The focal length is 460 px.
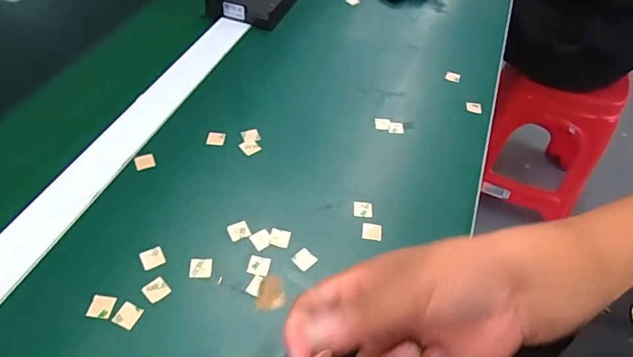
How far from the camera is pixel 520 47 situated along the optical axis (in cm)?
96.8

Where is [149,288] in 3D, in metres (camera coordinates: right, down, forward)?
(-0.120, 0.079, 0.328)

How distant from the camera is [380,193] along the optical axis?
41.3 cm

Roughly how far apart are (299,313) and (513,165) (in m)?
1.416

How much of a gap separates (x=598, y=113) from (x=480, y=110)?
750 mm

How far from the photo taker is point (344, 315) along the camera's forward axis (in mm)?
231

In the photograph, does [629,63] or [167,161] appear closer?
[167,161]

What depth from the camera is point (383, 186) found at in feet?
1.377

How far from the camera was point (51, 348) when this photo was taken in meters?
0.294

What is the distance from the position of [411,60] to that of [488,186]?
819mm

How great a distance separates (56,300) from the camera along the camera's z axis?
31.4cm

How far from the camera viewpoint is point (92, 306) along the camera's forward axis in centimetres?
31.6

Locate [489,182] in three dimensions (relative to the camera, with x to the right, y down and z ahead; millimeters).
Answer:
(474, 10, 1256)

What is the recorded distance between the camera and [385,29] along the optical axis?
1.895ft

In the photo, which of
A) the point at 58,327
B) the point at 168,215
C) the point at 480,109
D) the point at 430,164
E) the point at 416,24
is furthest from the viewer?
the point at 416,24

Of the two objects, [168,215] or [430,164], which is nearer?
[168,215]

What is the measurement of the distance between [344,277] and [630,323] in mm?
155

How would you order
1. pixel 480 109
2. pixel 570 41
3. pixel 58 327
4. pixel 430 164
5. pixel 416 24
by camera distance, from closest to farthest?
pixel 58 327 → pixel 430 164 → pixel 480 109 → pixel 416 24 → pixel 570 41

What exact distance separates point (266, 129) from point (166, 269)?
16.6 centimetres

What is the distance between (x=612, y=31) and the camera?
34.20 inches

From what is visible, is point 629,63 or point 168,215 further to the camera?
point 629,63

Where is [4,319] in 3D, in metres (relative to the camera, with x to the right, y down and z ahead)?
(-0.202, 0.091, 0.298)

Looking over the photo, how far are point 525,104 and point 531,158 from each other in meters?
0.513
